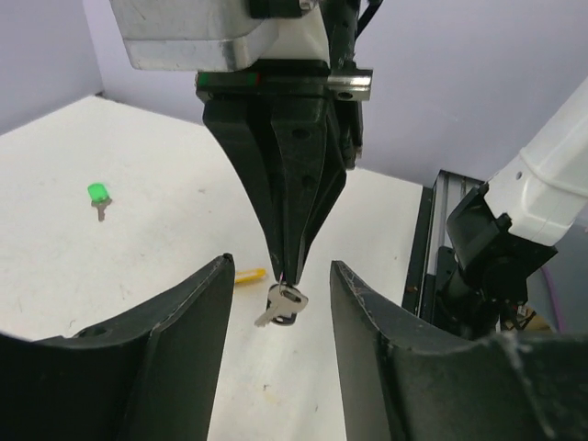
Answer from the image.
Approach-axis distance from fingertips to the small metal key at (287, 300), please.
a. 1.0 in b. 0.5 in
a

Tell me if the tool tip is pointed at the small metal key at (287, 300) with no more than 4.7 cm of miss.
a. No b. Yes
a

